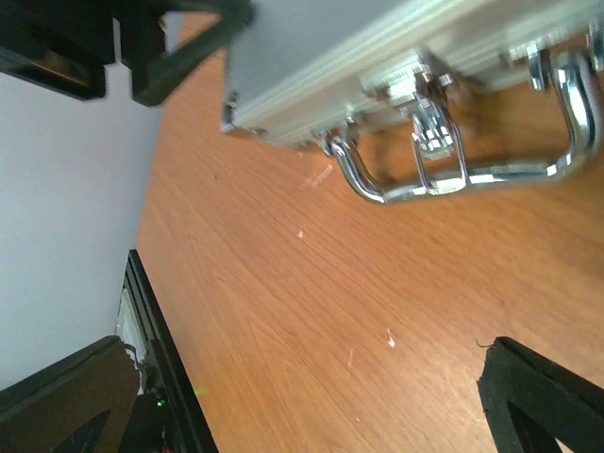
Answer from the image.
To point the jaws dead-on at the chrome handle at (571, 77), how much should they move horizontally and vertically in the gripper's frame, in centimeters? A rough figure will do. right 7 cm / up 6 cm
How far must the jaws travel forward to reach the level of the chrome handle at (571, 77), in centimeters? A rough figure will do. 4 cm
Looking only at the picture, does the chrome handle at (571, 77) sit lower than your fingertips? no
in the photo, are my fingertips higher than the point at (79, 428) yes
